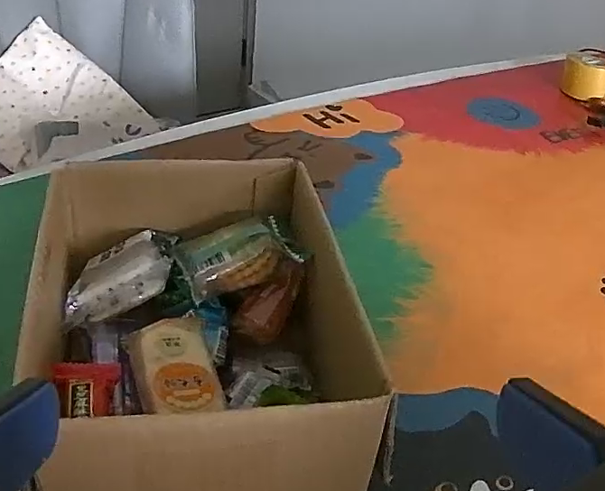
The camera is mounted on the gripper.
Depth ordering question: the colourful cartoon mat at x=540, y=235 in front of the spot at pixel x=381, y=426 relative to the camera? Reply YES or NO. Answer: NO
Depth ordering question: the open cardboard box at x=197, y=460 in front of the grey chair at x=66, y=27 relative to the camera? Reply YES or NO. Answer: YES
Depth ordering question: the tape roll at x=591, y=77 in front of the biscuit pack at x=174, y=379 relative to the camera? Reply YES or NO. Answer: NO
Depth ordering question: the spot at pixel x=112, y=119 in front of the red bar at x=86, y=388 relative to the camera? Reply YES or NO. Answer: NO
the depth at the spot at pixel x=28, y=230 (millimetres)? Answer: 503 mm
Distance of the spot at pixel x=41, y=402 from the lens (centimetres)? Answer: 12.4 cm
